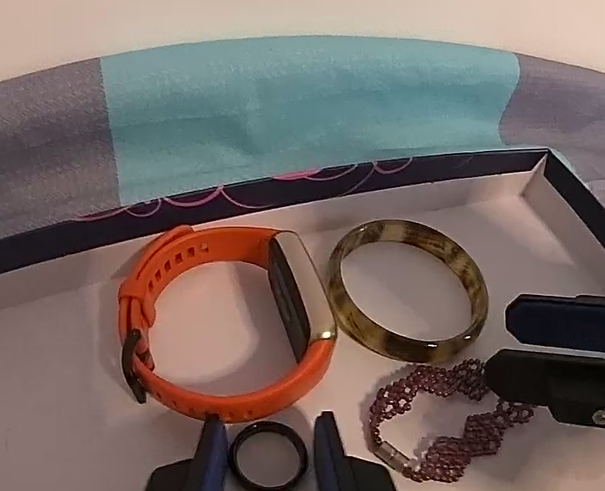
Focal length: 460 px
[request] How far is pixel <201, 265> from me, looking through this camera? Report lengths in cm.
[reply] 16.1
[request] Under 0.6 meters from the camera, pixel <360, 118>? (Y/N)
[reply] Y.
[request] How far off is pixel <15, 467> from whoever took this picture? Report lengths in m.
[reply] 0.103
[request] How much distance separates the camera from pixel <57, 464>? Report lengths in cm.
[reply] 10.7
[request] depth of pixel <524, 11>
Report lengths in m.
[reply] 0.261
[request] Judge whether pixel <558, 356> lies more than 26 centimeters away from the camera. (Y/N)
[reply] N.
